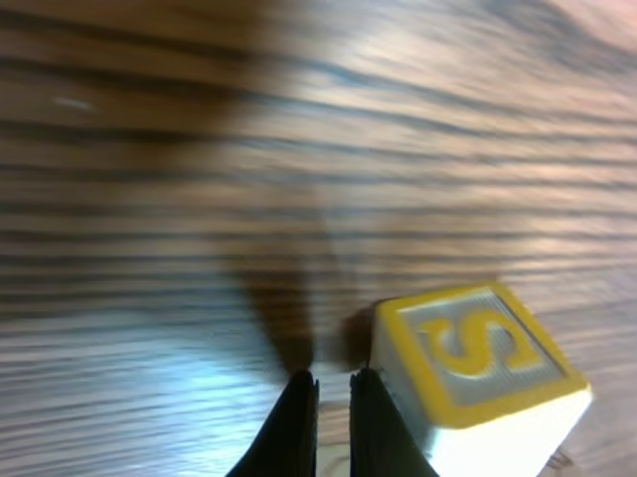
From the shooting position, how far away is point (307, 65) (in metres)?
0.057

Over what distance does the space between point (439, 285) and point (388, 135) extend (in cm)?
3.8

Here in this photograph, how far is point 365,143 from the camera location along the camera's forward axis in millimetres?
66

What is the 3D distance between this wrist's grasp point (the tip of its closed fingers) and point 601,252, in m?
0.073

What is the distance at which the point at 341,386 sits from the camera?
0.104 m

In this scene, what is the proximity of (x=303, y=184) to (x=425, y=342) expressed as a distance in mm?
38

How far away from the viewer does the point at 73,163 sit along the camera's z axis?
0.057 metres

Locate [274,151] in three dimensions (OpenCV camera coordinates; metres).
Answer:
(-0.006, -0.013, 0.063)

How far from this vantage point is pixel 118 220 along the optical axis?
0.208ft

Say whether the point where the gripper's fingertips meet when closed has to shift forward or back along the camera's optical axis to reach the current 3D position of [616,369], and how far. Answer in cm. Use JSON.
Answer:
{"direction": "forward", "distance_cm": 4.6}

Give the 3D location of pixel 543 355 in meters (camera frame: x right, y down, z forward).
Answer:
(0.042, 0.022, 0.080)

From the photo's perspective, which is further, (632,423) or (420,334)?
(632,423)

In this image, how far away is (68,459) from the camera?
93mm

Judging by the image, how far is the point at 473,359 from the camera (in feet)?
0.257

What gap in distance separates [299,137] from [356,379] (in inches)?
1.99

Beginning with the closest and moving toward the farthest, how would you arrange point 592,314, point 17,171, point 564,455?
point 17,171
point 592,314
point 564,455

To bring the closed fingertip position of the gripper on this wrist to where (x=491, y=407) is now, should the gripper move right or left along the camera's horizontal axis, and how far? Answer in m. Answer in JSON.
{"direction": "right", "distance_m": 0.028}

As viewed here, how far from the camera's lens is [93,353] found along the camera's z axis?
7.7cm

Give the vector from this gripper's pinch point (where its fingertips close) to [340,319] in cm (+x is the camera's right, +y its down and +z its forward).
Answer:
(0.3, -1.7, -0.6)

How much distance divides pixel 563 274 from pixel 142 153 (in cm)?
9.4

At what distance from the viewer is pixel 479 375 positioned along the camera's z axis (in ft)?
0.249

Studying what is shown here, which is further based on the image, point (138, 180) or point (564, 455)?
point (564, 455)

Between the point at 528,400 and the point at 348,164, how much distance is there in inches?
1.99

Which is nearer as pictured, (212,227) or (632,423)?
(212,227)

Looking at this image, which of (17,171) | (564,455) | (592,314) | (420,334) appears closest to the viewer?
(17,171)

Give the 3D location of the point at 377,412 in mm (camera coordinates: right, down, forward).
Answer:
(10, 29, 72)

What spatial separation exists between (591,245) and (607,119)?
1.29 inches
